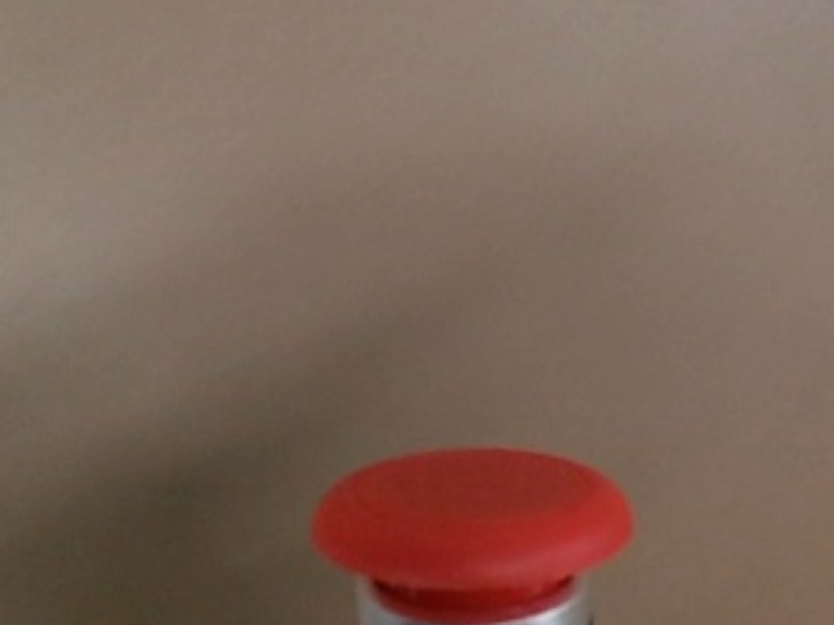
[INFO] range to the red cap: 5 inches
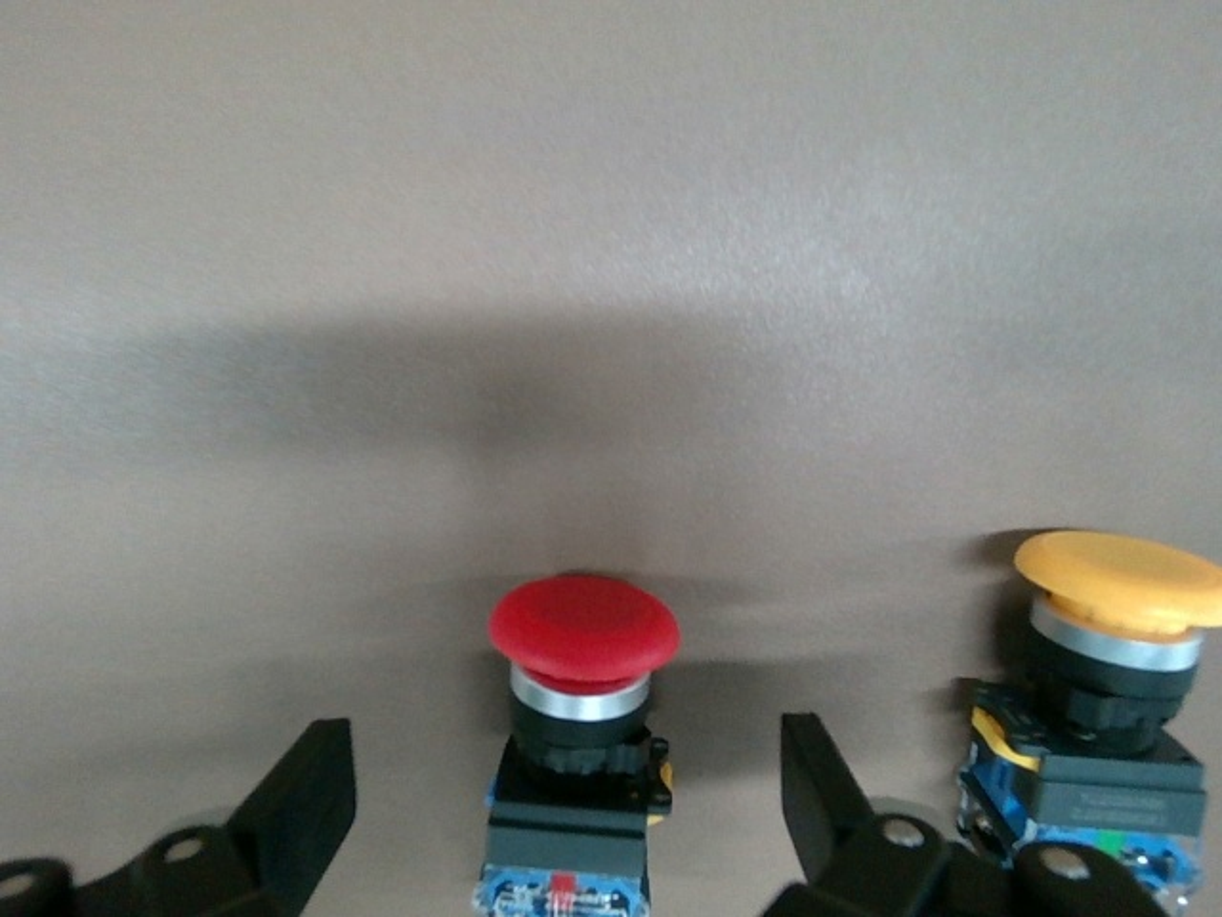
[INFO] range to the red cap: 6 inches
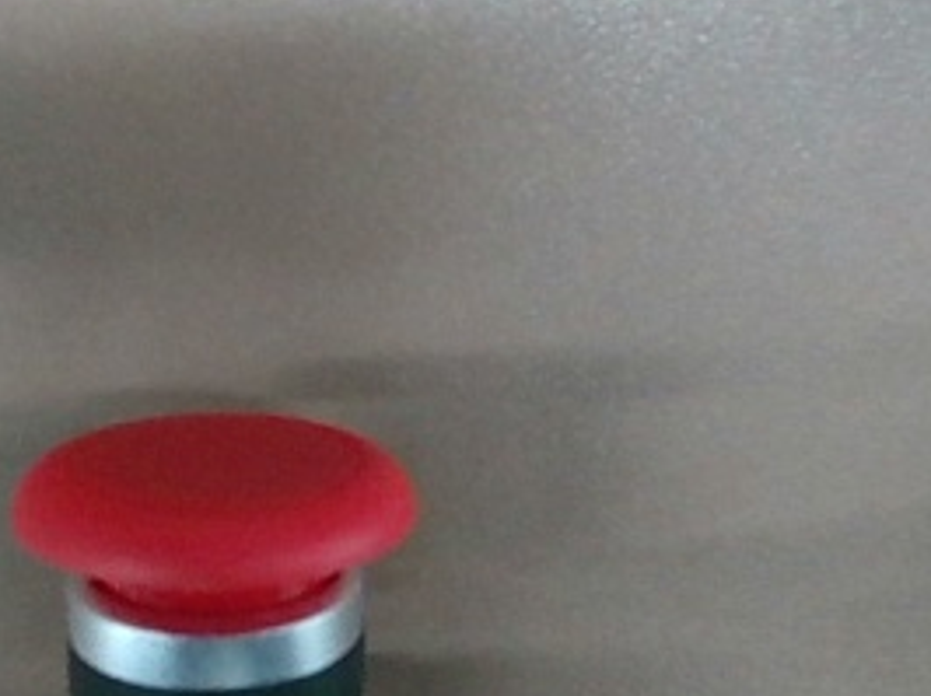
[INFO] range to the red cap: 5 inches
